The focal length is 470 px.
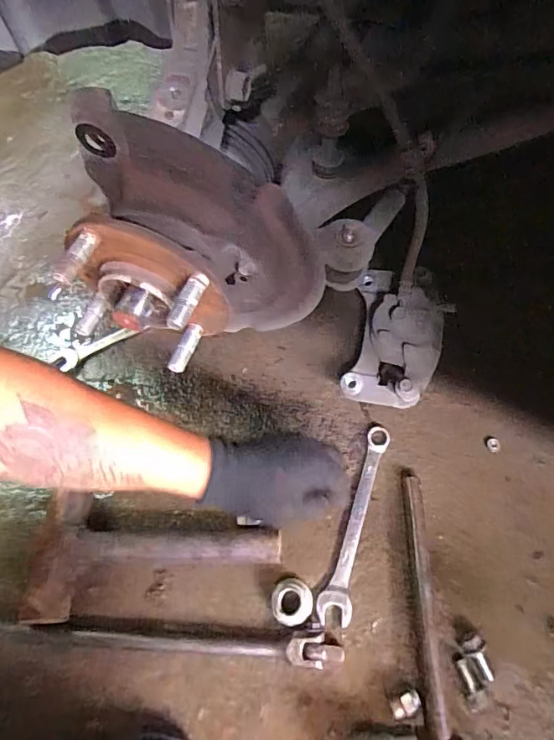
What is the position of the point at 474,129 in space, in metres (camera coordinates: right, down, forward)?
(0.195, -0.237, 0.423)

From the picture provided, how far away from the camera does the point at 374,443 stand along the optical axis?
0.566 metres

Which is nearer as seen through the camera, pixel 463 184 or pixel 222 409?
pixel 463 184

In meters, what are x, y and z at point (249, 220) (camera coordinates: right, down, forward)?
(-0.017, -0.094, 0.284)

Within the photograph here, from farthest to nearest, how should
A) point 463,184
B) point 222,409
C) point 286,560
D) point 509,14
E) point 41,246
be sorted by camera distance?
point 41,246 → point 222,409 → point 286,560 → point 463,184 → point 509,14

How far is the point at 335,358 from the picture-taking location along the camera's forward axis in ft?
1.985

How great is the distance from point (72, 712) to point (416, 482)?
40.5cm

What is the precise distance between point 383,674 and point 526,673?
13.3cm

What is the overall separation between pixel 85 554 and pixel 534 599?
0.456 meters

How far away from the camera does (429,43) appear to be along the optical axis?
334mm

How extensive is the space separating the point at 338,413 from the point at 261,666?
0.264m

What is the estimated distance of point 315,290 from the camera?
0.338m

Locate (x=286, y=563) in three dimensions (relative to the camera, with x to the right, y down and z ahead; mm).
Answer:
(12, 201, 527)

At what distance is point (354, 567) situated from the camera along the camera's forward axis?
1.706 ft

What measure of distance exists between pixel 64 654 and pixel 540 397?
589 mm

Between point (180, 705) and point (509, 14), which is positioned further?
point (180, 705)

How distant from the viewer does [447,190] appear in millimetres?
488

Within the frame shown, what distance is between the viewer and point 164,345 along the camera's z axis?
0.664 m

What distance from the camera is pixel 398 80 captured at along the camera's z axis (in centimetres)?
36.7

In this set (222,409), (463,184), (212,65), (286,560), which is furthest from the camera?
(222,409)

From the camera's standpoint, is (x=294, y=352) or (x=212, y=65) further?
(x=294, y=352)

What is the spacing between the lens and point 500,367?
22.66 inches

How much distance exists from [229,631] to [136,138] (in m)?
0.471
